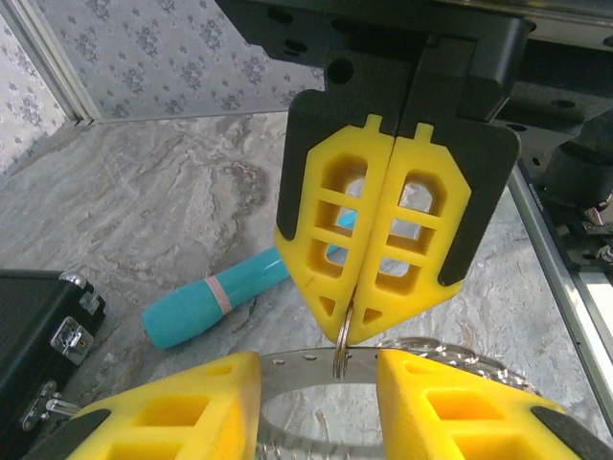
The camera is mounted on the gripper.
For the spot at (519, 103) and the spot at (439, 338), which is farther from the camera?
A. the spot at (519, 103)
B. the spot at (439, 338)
B
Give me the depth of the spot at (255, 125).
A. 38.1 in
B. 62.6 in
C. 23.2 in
C
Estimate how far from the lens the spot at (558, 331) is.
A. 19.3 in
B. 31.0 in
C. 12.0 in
C
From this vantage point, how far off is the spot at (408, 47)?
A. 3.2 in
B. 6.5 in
A
